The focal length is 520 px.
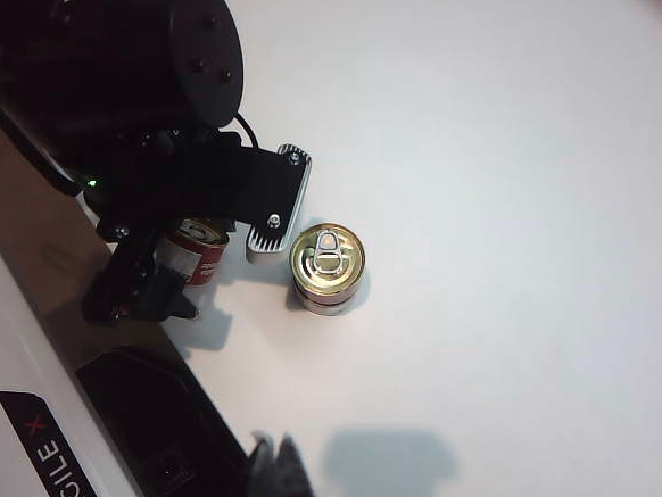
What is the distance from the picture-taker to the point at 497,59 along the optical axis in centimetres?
51.5

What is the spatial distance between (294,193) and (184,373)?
0.204m

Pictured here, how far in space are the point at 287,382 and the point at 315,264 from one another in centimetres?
10.6

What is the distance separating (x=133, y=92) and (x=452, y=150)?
327 millimetres

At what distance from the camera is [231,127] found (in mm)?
473

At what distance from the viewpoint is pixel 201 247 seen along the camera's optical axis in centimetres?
32.9

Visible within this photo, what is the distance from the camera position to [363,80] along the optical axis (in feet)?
1.642

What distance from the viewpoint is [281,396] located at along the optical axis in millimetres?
404

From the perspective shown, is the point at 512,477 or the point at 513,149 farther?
the point at 513,149

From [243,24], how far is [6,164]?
10.10 inches

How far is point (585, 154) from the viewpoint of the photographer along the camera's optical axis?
19.06 inches

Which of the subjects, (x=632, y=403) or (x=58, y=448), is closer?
(x=58, y=448)

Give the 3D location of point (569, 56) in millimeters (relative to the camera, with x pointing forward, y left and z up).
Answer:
(519, -238, 192)

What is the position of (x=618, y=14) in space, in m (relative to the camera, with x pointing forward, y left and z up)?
(0.539, -0.298, 0.243)

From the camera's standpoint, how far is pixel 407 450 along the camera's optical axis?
0.395 m

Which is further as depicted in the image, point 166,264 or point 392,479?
point 392,479

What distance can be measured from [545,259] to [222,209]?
298 millimetres

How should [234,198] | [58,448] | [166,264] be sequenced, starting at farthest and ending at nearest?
[58,448]
[166,264]
[234,198]

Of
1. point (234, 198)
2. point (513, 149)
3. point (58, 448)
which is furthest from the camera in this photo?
point (513, 149)

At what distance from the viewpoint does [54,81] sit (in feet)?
0.715

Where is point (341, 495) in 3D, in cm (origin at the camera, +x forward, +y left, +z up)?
(38.4, -0.8, -18.2)

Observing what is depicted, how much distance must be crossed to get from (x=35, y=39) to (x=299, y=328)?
27.7 centimetres

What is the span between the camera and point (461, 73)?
507 millimetres
